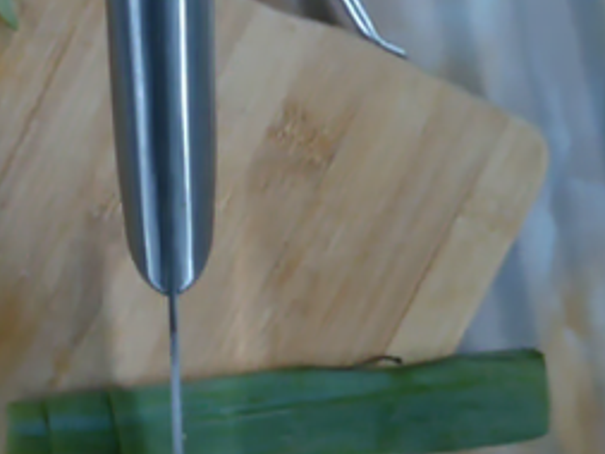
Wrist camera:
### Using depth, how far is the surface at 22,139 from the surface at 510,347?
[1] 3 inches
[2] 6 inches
2

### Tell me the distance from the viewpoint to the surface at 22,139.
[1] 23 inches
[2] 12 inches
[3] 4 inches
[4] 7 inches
2

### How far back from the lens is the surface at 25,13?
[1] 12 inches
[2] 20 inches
1

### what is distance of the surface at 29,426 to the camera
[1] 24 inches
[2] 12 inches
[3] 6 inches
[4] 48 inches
2

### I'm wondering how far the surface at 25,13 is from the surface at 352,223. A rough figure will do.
5 inches

